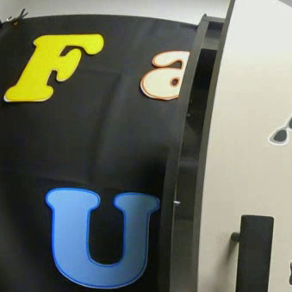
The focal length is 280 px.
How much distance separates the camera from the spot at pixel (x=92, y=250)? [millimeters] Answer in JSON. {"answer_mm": 741}
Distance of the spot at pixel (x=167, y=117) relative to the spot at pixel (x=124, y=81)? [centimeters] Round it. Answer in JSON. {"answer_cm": 21}
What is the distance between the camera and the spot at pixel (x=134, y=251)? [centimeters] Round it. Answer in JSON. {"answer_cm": 74}
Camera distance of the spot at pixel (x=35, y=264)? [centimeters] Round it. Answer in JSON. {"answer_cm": 72}
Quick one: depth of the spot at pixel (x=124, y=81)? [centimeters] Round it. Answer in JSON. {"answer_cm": 93}
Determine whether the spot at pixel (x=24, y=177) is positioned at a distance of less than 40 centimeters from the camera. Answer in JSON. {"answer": false}
